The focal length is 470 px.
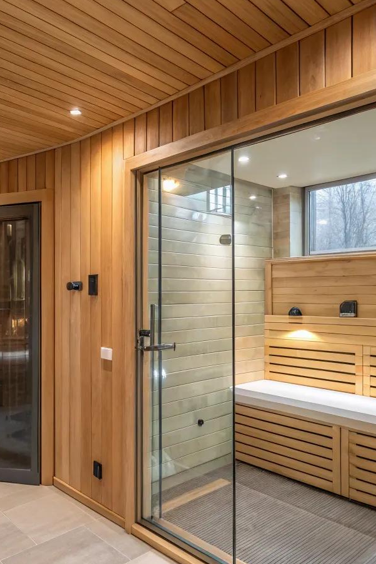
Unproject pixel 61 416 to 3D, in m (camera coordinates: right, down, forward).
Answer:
(-0.93, 0.98, 3.41)

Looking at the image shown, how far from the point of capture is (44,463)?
3.49m

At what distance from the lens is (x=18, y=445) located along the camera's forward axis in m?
3.59

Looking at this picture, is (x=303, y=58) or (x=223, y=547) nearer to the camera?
(x=303, y=58)

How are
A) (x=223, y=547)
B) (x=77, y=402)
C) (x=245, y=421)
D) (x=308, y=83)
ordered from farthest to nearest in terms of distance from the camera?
(x=245, y=421)
(x=77, y=402)
(x=223, y=547)
(x=308, y=83)

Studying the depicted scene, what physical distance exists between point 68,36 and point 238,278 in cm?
270

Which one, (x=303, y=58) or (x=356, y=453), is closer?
(x=303, y=58)

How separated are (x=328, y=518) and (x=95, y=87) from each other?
3.08m

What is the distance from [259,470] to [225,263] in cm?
219

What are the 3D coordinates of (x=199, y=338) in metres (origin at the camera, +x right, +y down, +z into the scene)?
(0.06, 0.32, 2.78)

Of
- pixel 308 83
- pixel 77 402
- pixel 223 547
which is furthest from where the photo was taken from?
pixel 77 402

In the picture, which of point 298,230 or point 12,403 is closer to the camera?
point 12,403

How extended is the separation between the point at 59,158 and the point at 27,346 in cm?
145

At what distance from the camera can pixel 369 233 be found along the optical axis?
4084 mm

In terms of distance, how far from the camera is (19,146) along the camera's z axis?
341 centimetres

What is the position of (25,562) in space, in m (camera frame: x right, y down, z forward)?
(-0.88, 1.52, 2.54)

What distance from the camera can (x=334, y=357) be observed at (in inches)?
162

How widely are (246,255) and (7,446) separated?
2588 millimetres

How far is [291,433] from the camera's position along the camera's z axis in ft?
12.6

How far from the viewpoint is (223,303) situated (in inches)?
107

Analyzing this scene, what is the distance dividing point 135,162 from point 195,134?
1.53 ft

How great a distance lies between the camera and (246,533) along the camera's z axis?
2.99 metres

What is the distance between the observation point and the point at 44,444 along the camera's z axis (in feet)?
11.4
